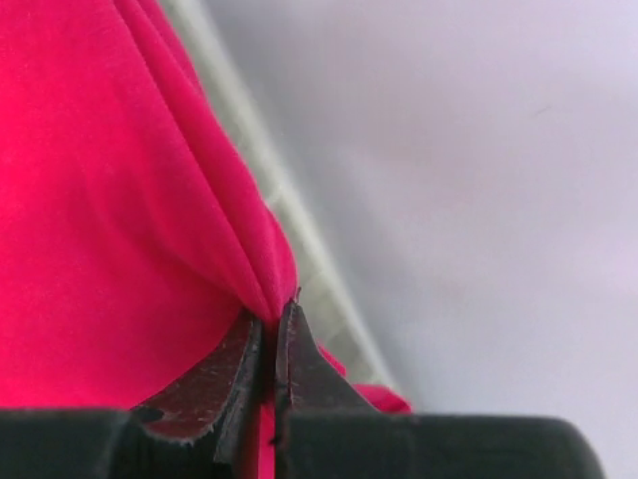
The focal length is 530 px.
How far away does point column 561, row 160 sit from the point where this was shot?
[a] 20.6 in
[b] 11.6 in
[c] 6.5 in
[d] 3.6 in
c

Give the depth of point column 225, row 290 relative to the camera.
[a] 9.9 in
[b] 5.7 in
b

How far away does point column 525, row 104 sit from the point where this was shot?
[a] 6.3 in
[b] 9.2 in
a

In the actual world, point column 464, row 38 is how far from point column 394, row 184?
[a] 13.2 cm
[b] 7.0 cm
b

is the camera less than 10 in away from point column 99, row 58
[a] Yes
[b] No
a

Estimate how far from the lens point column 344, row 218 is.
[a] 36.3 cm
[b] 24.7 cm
b

